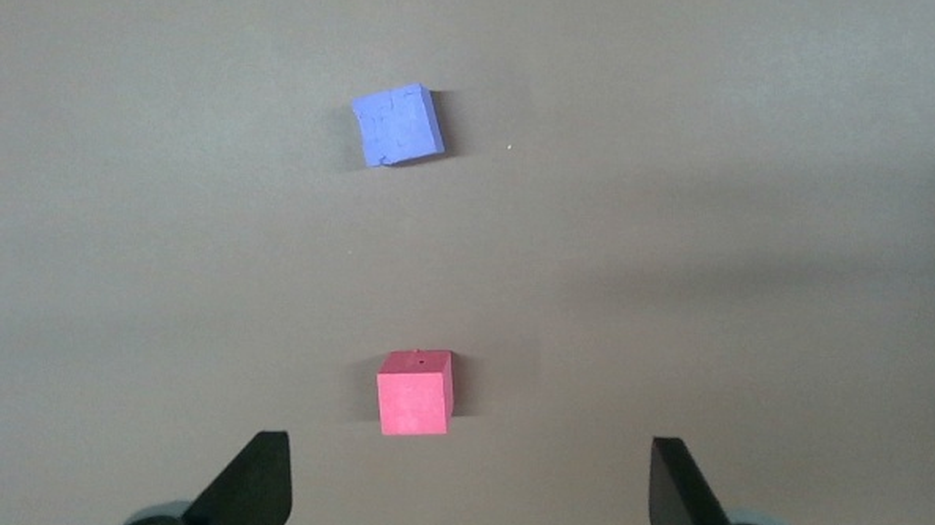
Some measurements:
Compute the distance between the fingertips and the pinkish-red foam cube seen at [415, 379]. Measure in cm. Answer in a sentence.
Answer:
I'd put it at 39.6 cm.
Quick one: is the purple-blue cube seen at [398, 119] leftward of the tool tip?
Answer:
yes
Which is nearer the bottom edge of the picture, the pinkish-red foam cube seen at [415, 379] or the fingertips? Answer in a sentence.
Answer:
The fingertips are closer to the bottom edge than the pinkish-red foam cube seen at [415, 379].
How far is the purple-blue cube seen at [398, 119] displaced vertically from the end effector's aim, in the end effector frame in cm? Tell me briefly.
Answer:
Roughly 13.3 cm up.
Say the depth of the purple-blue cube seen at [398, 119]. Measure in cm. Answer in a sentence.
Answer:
It's about 51.4 cm away.
